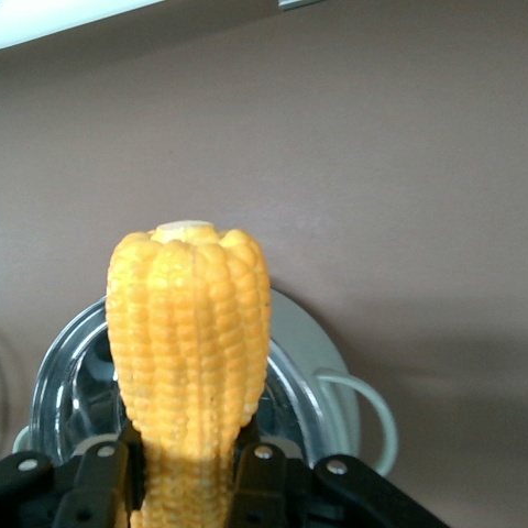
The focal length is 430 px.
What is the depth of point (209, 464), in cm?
12.2
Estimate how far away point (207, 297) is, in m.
0.111
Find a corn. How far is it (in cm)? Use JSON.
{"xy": [187, 285], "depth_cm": 11.0}
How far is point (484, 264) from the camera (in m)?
0.335
